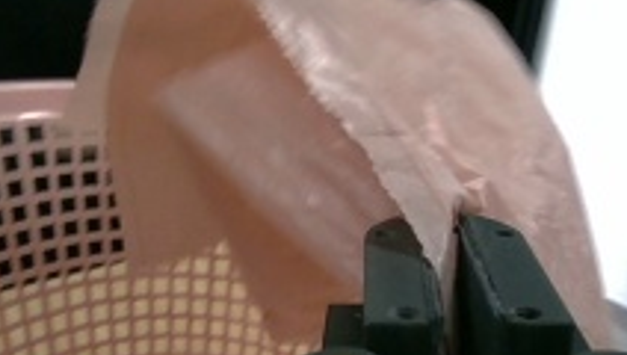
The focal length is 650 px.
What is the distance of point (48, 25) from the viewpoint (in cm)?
124.0

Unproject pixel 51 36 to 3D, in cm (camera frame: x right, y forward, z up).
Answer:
(-47.0, 125.0, 25.2)

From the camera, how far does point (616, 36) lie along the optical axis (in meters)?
1.692

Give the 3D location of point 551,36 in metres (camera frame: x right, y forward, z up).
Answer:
(0.690, 1.831, 0.406)

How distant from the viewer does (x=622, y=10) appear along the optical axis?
1.673 metres

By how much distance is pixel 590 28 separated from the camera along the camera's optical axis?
1.743 metres

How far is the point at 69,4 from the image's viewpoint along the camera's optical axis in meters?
1.254

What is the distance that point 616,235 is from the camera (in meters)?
1.777

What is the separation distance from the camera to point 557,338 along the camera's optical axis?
2.87 inches

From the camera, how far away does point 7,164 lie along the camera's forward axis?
311 millimetres

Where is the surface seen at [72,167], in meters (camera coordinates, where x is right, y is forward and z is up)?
(-0.113, 0.321, 0.004)

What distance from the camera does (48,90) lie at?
1.064 feet
